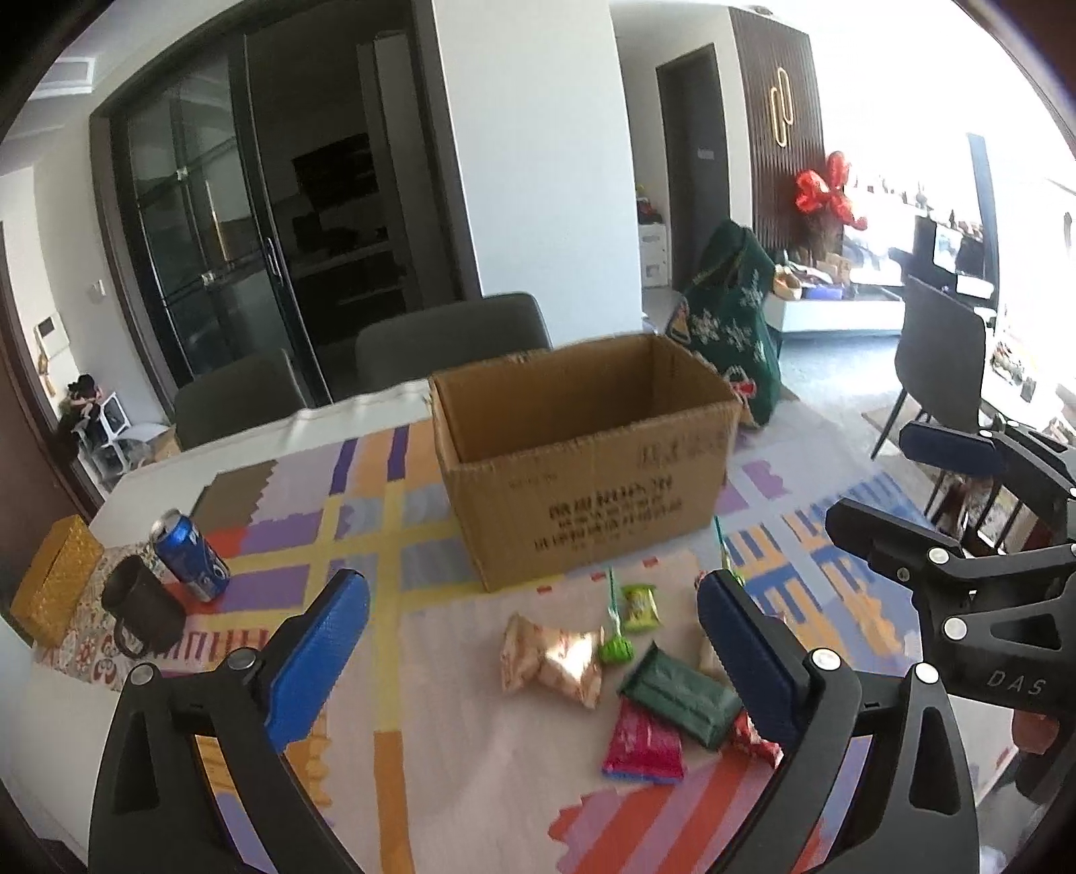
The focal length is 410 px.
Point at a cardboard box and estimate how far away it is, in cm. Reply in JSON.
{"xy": [584, 453], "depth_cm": 27.4}
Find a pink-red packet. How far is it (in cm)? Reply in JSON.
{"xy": [644, 747], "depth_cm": 21.6}
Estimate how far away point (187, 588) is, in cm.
33.6
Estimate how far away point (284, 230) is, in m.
2.70
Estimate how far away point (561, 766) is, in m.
0.23
